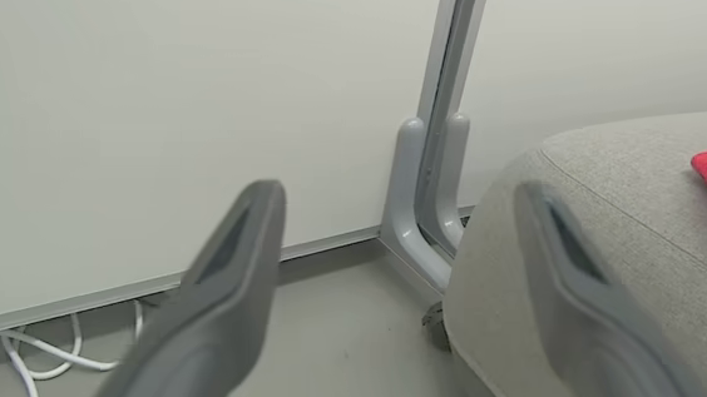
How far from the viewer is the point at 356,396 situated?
70.3 centimetres

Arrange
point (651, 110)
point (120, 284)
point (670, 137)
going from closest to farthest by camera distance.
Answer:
1. point (670, 137)
2. point (120, 284)
3. point (651, 110)

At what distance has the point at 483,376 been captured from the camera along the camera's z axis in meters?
0.58

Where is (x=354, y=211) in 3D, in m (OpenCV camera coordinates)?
(0.004, 0.016, 0.822)

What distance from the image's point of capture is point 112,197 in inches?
25.04

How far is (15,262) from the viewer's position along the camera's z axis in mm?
622

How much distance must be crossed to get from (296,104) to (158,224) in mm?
196

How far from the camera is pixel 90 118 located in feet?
1.92

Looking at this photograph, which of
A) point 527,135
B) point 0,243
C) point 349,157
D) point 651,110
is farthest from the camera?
point 651,110

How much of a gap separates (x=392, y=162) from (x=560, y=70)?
30.4 cm

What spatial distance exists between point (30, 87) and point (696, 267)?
0.55m

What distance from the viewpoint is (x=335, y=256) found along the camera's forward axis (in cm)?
91.8

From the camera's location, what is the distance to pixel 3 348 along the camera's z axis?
0.71 m

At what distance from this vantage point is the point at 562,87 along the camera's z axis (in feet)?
2.97

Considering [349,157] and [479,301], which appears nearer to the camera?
[479,301]

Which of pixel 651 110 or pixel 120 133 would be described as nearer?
pixel 120 133

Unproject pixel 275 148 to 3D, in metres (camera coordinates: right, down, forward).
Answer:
(-0.086, -0.057, 0.704)

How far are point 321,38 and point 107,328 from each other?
16.37 inches

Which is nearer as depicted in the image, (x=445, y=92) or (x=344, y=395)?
(x=344, y=395)

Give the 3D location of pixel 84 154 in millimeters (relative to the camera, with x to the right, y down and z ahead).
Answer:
(-250, -42, 600)

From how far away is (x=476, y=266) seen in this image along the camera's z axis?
0.58 m

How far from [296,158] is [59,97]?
0.847 feet

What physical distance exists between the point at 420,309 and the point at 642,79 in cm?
56.0
